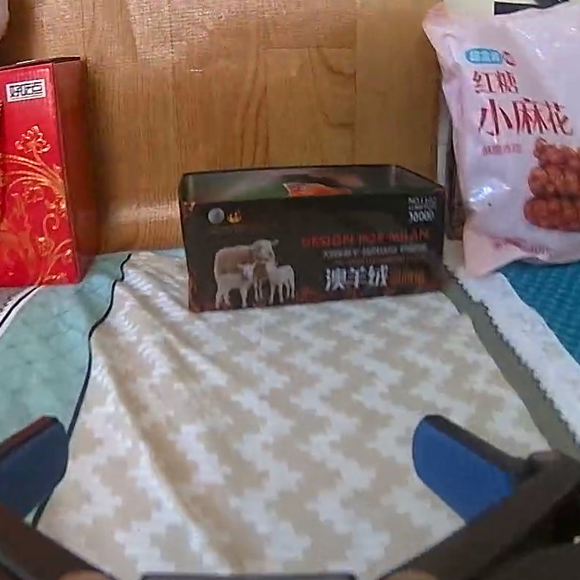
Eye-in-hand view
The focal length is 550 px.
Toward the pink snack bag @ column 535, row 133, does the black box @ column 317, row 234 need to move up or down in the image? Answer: Up
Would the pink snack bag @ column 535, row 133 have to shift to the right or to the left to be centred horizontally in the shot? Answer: Left
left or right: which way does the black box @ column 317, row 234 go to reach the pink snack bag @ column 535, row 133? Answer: Right
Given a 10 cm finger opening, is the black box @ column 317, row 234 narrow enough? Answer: No
